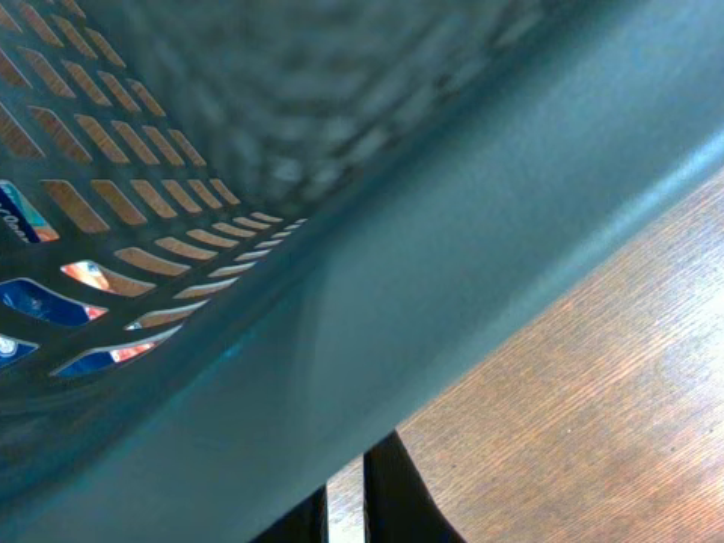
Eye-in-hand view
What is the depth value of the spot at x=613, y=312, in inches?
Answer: Its depth is about 12.1 inches.
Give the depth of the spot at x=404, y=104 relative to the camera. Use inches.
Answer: 11.0 inches or so.
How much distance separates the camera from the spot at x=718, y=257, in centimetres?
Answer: Its depth is about 29.6 centimetres.
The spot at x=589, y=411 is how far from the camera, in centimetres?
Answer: Around 31.6 centimetres.
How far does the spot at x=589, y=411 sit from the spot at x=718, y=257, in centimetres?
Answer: It comes to 12.4 centimetres.
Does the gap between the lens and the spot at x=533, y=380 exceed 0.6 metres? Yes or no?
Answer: no
